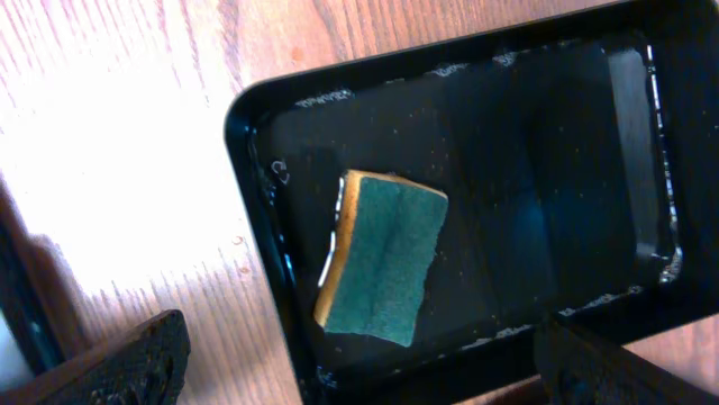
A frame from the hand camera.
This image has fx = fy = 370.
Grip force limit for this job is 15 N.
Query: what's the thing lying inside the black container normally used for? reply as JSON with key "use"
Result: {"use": "scrubbing and cleaning dishes or surfaces"}
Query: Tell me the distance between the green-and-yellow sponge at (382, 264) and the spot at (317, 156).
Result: Approximately 7.2 cm.
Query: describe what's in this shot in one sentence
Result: A wrist-camera view looks down at a green-and-yellow sponge lying in a black tray on a wood-grain surface, with dark gripper fingers at the bottom corners.
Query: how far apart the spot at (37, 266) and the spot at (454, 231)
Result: Approximately 23.8 cm.
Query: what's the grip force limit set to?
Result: 15 N
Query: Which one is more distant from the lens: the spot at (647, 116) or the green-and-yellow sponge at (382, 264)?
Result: The spot at (647, 116).
